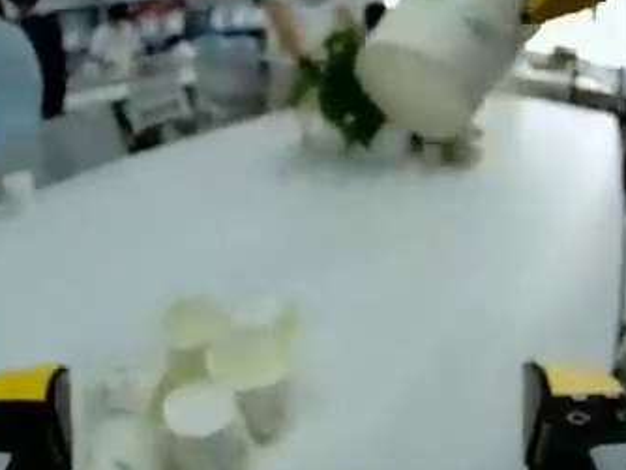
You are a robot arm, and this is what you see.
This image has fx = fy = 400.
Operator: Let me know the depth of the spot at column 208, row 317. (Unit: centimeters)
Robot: 35.5 centimeters.
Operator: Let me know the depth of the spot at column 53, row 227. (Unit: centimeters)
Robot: Close to 69.1 centimeters.
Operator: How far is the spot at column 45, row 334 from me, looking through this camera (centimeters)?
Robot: Around 42.1 centimeters.
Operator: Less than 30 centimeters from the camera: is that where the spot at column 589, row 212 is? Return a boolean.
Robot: false
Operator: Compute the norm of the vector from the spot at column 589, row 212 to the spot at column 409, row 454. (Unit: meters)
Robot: I'd say 0.634 meters.
